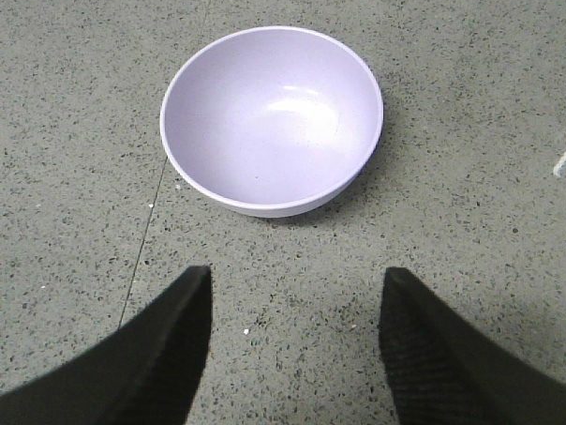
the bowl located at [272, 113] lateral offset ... Left by 1.7 centimetres
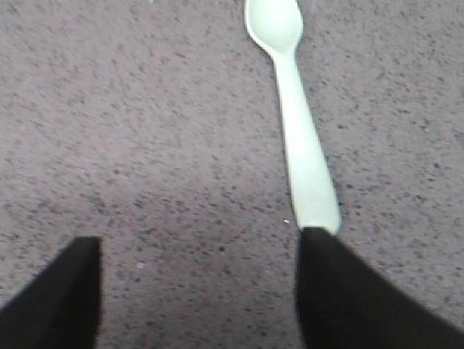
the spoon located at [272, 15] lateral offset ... Right by 4.9 centimetres
